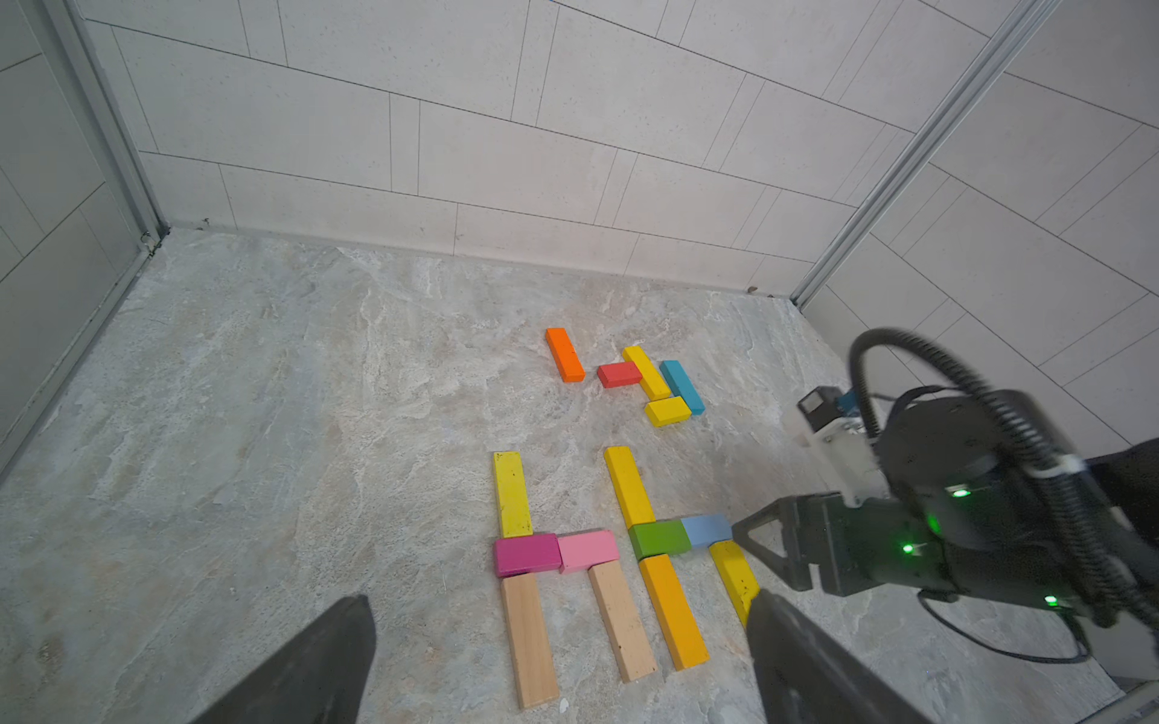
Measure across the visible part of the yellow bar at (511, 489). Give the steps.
Physical size ~ 8.2 cm
Endpoints: (507, 452), (517, 536)
Size in pixels = sqrt((517 - 507)**2 + (536 - 452)**2) = 85 px
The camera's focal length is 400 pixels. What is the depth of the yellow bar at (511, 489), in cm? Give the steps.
Depth = focal length * physical size / size in pixels = 400 * 8.2 / 85 = 38.6 cm
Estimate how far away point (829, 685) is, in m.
0.07
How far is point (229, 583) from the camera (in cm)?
30.2
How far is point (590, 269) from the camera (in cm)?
74.0
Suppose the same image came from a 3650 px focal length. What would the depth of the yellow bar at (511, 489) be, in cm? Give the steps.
Depth = focal length * physical size / size in pixels = 3650 * 8.2 / 85 = 352.1 cm
